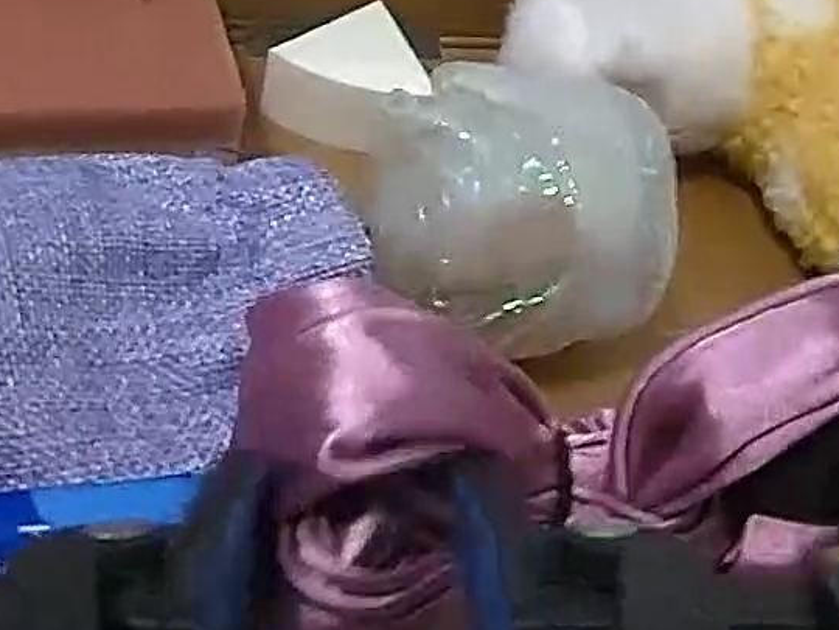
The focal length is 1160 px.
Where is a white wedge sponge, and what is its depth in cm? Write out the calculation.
Location: (344, 72)
Endpoints: (274, 128), (413, 48)
Apparent size = √((413 - 274)² + (128 - 48)²) = 160 px
True size ≈ 4.1 cm
Distance = focal length × true size / apparent size = 1160 × 4.1 / 160 = 29.7 cm
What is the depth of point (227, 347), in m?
0.203
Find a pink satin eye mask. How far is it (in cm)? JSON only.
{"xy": [367, 402], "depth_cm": 15.3}
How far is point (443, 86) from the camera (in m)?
0.232
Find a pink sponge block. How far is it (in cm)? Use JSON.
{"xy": [17, 49], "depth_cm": 25.0}
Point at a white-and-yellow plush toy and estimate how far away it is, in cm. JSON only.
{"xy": [802, 87], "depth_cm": 27.9}
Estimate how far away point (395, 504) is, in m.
0.146
